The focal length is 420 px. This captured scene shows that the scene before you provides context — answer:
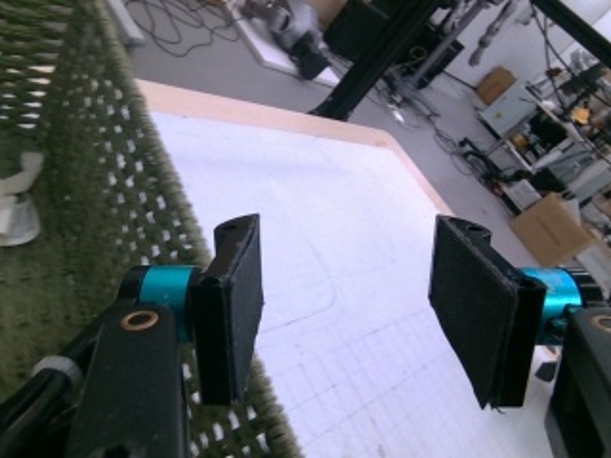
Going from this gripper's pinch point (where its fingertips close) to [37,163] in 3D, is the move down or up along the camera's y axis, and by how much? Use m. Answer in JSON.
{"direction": "up", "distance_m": 0.048}

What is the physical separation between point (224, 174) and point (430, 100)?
395.8 cm

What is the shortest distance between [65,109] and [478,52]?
3842 millimetres

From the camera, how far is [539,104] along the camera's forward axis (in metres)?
3.862

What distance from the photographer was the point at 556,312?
7.6cm

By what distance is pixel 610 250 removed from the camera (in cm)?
361.4

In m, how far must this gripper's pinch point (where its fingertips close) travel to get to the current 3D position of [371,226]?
0.388

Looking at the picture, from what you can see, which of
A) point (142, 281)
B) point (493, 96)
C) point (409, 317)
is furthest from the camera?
point (493, 96)

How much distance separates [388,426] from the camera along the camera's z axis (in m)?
0.316

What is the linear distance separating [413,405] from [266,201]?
8.84 inches

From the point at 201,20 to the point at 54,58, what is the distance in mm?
2140

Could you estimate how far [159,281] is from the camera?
8.0 centimetres

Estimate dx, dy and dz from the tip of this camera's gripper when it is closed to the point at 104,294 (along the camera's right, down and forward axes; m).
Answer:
(-0.114, 0.027, 0.101)

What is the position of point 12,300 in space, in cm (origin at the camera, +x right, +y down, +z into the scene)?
(-15.1, 3.7, 21.2)

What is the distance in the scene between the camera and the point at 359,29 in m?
2.914

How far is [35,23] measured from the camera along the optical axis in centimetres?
22.3

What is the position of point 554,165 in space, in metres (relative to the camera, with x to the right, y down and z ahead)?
(2.087, -0.536, 3.439)

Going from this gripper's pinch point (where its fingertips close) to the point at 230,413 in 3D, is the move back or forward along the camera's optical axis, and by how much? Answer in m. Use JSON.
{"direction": "forward", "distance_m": 0.025}

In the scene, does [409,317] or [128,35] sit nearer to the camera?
[409,317]

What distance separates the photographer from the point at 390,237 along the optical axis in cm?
50.8

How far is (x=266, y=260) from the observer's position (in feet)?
1.148

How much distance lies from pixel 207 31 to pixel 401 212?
1891 millimetres

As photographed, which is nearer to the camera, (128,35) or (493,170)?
(128,35)

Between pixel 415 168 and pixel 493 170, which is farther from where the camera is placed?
pixel 493 170

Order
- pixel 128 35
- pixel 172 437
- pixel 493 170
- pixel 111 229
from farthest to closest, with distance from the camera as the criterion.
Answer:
pixel 493 170 → pixel 128 35 → pixel 111 229 → pixel 172 437

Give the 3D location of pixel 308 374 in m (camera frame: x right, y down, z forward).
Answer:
(0.002, 0.106, 0.301)

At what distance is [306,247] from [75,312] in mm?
213
